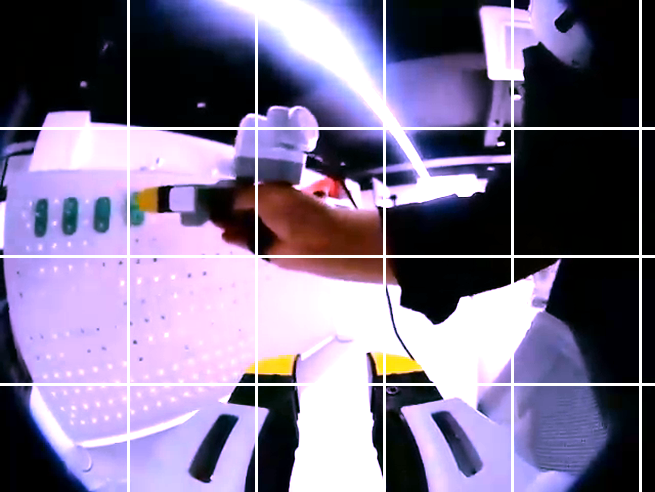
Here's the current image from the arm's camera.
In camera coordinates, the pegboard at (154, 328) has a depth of 20.1 cm.
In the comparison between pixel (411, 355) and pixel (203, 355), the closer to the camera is pixel (203, 355).
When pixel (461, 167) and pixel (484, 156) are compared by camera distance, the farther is pixel (461, 167).
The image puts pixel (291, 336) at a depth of 42.8 cm.
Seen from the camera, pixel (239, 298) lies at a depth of 32.9 cm.
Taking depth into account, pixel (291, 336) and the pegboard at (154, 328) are 28.2 cm apart.
